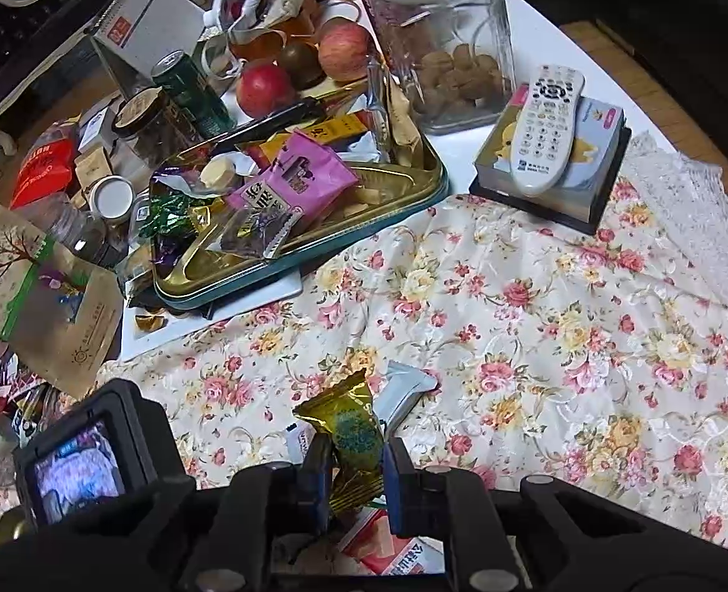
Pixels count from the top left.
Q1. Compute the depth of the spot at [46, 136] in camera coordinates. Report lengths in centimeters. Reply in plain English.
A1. The spot at [46, 136] has a depth from the camera of 65.5 cm.

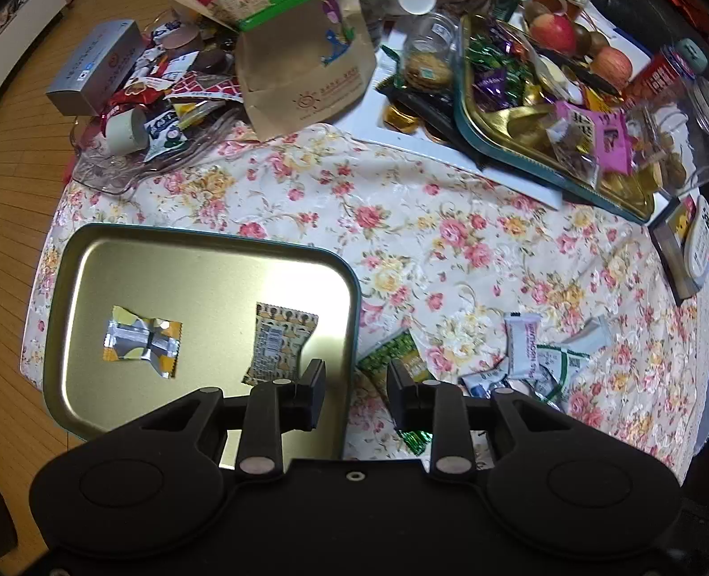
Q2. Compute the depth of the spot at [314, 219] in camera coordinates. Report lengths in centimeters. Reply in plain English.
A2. The spot at [314, 219] has a depth from the camera of 28.7 cm.

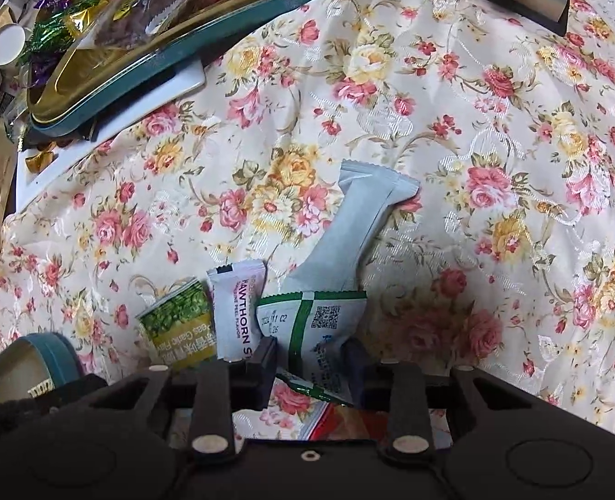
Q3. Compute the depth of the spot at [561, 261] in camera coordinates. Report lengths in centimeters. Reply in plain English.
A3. The spot at [561, 261] has a depth from the camera of 15.2 cm.

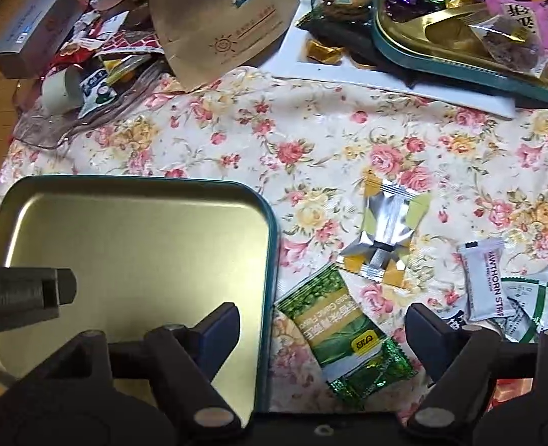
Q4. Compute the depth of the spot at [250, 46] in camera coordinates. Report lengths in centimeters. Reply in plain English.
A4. The spot at [250, 46] has a depth from the camera of 32.7 cm.

